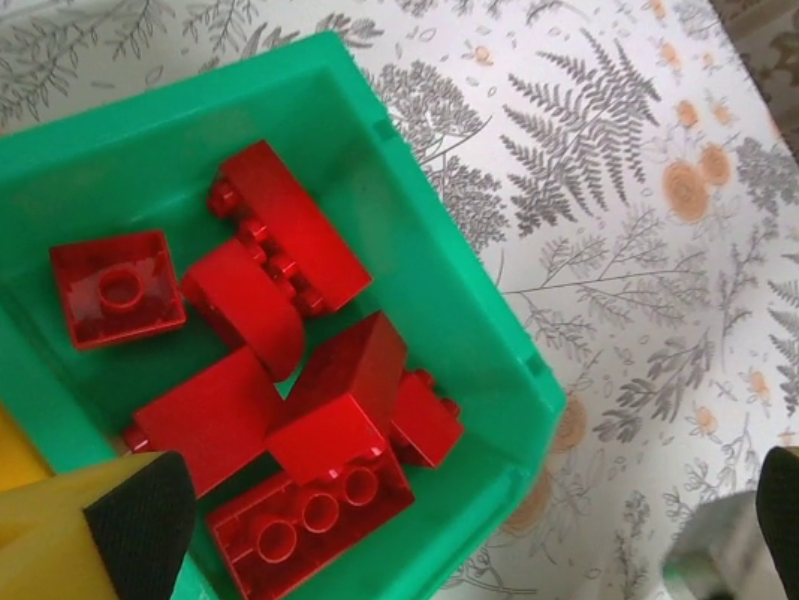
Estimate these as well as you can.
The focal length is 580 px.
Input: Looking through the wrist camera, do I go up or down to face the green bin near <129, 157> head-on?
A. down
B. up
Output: B
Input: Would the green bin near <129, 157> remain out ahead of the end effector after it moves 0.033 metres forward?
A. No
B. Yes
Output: B
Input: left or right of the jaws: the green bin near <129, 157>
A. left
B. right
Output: A
